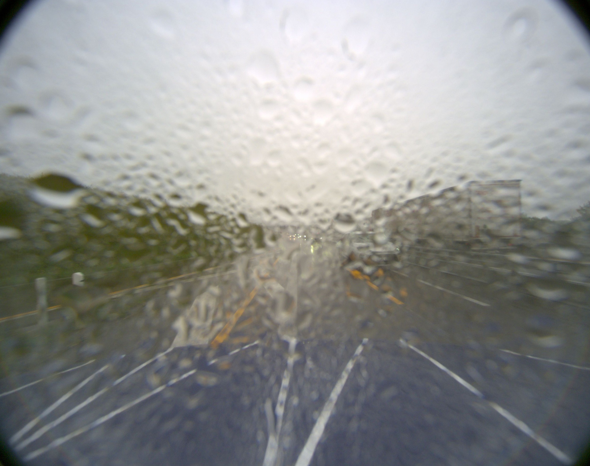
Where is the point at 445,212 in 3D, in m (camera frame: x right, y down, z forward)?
(8.88, -1.34, 12.33)

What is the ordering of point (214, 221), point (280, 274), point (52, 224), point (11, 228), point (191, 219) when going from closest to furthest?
point (280, 274), point (11, 228), point (52, 224), point (191, 219), point (214, 221)

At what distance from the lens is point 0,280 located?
9.31 meters

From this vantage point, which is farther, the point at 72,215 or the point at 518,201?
the point at 72,215

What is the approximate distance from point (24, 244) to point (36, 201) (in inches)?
218

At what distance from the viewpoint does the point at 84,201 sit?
705 inches

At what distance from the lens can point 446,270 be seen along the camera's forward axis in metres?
7.27

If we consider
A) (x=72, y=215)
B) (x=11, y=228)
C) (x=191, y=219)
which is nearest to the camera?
(x=11, y=228)

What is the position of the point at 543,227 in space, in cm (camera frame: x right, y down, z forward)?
(1081, -35, 904)

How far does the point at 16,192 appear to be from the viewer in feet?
47.3

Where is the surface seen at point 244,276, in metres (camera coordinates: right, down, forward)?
(-2.16, 1.69, 8.60)

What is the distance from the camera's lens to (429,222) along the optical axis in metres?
13.9

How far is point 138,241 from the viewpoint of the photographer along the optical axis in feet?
56.8

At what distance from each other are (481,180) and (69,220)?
25426 mm

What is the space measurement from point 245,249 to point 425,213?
20636 millimetres

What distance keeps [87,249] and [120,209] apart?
25.3 feet

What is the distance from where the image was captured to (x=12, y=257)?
34.4ft

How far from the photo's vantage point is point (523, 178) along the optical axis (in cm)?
897

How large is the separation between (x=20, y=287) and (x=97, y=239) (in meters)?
7.71

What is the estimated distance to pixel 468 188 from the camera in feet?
34.7

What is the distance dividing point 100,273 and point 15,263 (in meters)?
4.14

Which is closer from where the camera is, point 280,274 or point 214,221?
point 280,274
